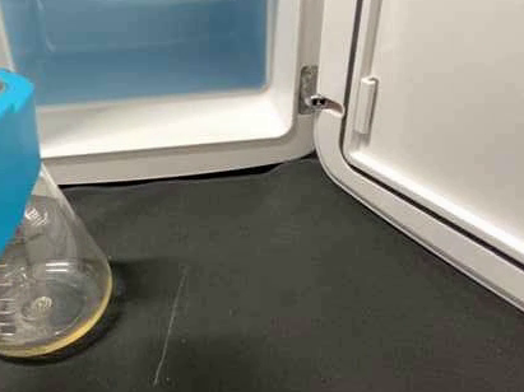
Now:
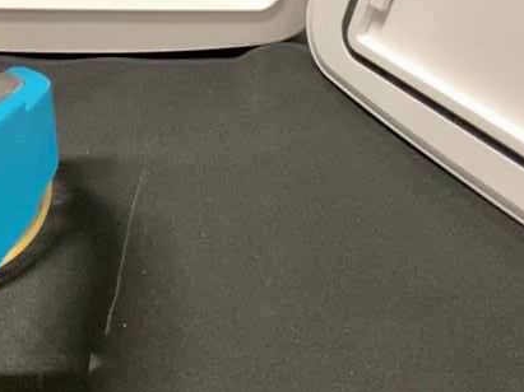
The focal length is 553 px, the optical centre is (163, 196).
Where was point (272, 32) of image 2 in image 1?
[291, 152]
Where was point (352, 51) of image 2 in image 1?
[349, 164]
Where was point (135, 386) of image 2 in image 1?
out of view
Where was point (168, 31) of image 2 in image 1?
[208, 158]
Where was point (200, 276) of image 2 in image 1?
[226, 343]
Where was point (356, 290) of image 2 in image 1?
[348, 350]
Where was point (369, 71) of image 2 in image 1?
[364, 179]
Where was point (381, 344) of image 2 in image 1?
[365, 390]
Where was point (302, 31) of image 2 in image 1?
[314, 150]
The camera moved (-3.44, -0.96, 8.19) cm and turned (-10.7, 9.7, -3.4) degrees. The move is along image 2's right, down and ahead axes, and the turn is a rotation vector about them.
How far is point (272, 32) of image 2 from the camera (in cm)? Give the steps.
Same point in image 1: (291, 152)
Lens distortion: small
Without the rotation = (291, 152) rotated by (10.7, -9.7, 3.4) degrees = (203, 53)
Shift in x = 203 - 272 = -69 px
Pixels from centre = 203 - 163 = 40 px
Depth = (focal length × move right - pixels from centre × move ahead) / shift = (553 × (-3.44) - 40 × 8.19) / (-69) = (-1902.32 - 327.6) / (-69) = -2229.92 / (-69) = 32.3 cm
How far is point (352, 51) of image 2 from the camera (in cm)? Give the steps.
Same point in image 1: (349, 164)
Lens distortion: small
Without the rotation = (349, 164) rotated by (10.7, -9.7, 3.4) degrees = (257, 70)
Shift in x = 257 - 352 = -95 px
Pixels from centre = 257 - 163 = 94 px
Depth = (focal length × move right - pixels from centre × move ahead) / shift = (553 × (-3.44) - 94 × 8.19) / (-95) = (-1902.32 - 769.86) / (-95) = -2672.18 / (-95) = 28.1 cm
